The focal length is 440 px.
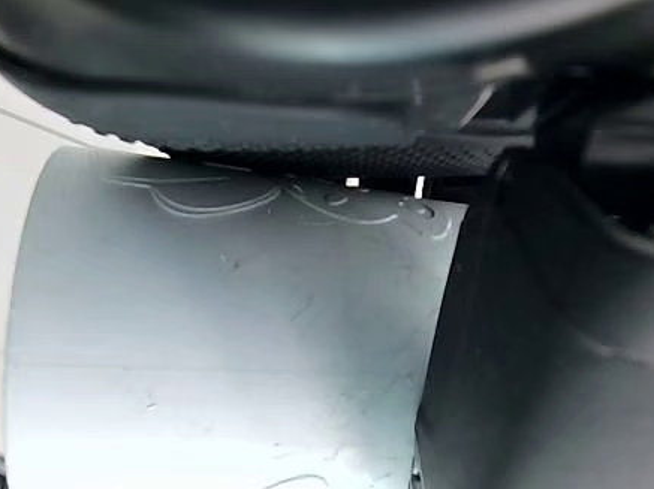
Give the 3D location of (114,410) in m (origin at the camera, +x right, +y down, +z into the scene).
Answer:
(-0.033, 0.026, 0.067)

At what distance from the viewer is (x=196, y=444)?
72 millimetres

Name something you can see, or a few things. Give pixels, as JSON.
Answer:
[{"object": "cup", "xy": [217, 349]}]

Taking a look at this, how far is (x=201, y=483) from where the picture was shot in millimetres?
75

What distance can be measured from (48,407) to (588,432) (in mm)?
72

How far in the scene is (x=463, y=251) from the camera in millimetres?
61

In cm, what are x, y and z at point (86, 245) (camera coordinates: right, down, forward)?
(-3.8, 0.0, 7.2)

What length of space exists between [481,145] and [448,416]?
40mm

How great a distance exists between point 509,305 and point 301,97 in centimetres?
3.3

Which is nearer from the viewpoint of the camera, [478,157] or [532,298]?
[532,298]

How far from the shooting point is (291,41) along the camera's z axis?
46 mm

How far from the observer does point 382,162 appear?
8.4cm

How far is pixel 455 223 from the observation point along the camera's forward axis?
0.088 meters

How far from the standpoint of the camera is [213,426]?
71 millimetres

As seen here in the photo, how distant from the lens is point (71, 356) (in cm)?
6.6

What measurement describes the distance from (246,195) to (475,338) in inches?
1.89

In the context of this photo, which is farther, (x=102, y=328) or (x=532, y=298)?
(x=102, y=328)
